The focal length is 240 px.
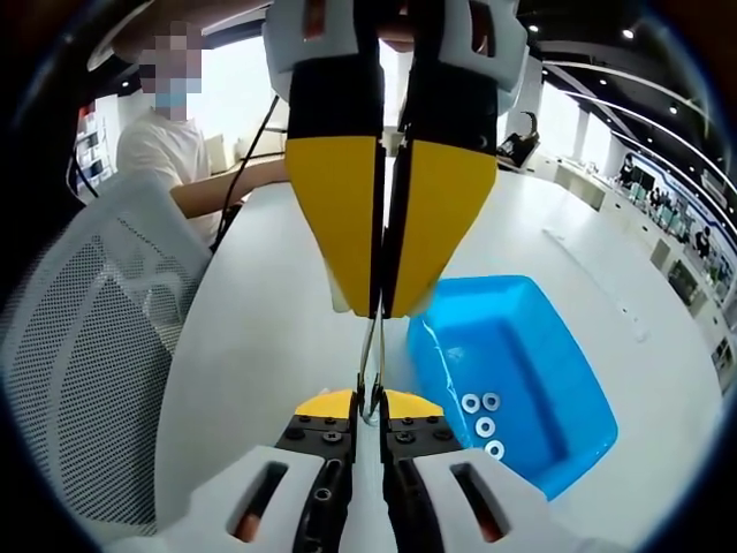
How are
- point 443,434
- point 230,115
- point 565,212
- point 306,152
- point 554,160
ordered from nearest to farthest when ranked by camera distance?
1. point 306,152
2. point 443,434
3. point 565,212
4. point 554,160
5. point 230,115

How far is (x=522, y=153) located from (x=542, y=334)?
2.27 metres

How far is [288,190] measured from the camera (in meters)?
0.45

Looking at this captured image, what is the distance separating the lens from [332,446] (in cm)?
6.3

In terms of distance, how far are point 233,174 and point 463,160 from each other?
548mm

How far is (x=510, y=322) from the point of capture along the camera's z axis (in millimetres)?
203

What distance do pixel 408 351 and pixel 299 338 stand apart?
0.298 ft

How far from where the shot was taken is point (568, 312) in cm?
22.6

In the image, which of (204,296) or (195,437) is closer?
(195,437)

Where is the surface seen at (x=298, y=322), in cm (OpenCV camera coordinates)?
(-6.4, 3.6, 20.8)

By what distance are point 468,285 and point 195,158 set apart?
781mm

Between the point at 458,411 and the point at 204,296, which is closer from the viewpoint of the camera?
the point at 458,411

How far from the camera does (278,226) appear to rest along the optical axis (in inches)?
13.28

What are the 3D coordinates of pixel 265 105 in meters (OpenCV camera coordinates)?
(-1.727, -2.888, 2.932)

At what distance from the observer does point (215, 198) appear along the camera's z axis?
43.9 cm

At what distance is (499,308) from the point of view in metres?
0.20

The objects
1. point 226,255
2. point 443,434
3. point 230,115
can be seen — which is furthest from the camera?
point 230,115

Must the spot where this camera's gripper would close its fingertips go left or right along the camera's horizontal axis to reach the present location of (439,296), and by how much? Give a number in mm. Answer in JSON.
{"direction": "right", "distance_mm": 47}

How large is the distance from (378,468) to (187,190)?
602 millimetres

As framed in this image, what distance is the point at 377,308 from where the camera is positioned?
2.70 inches

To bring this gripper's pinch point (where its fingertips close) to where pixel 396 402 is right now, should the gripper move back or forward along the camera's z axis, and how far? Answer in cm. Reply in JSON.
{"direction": "back", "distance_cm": 3.3}

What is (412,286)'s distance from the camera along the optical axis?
0.06 metres

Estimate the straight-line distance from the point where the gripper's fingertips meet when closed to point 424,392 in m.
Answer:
0.05

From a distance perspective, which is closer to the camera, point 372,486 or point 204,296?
point 372,486

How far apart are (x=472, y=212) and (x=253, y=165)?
55.7 cm

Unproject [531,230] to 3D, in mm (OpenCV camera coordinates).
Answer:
(303, -96, 381)

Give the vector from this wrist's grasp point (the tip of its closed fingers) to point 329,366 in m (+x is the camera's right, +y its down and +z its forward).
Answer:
(-0.036, 0.004, 0.052)
